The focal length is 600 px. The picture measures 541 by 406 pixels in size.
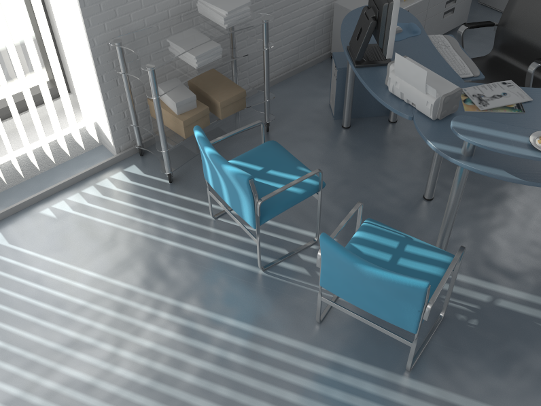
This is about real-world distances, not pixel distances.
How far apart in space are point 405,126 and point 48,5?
7.95 ft

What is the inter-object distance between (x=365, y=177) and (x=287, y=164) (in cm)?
73

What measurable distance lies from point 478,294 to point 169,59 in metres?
2.06

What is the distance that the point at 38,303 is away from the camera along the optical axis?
10.3 feet

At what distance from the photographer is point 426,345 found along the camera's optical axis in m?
2.93

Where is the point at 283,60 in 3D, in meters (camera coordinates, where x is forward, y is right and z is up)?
(4.55, 0.10, 1.07)

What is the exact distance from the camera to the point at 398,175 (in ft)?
12.5

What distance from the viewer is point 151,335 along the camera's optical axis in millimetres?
3001

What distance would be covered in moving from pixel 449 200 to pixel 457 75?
73 cm

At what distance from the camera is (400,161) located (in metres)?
3.92

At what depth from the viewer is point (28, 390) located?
2.80 meters

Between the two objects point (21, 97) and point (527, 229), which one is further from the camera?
point (21, 97)

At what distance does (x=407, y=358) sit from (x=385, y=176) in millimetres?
1307

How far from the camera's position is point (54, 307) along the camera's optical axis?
123 inches

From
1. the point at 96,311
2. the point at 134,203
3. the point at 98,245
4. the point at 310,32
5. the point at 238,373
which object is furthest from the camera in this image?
the point at 310,32

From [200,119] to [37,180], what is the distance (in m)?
1.13

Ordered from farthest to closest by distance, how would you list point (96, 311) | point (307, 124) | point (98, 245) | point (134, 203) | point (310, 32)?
1. point (310, 32)
2. point (307, 124)
3. point (134, 203)
4. point (98, 245)
5. point (96, 311)

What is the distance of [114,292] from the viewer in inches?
126

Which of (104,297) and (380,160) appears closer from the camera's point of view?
(104,297)

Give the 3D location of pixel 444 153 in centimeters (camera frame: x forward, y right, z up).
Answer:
(280, 81, 23)

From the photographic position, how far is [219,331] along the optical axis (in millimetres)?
3014

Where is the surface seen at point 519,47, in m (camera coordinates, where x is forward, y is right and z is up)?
(3.90, 1.62, 1.01)

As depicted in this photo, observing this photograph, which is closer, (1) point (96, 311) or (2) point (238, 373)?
(2) point (238, 373)
